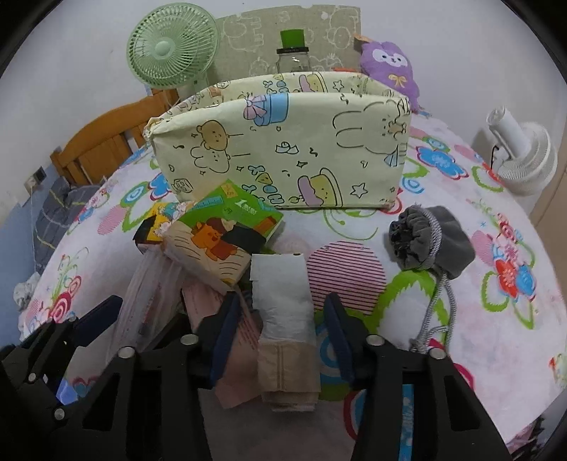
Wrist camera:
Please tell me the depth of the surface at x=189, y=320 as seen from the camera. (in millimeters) 124 millimetres
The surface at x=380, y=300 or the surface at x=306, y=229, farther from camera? the surface at x=306, y=229
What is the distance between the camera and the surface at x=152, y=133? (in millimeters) 124 millimetres
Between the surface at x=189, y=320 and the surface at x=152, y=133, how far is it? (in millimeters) 134 millimetres
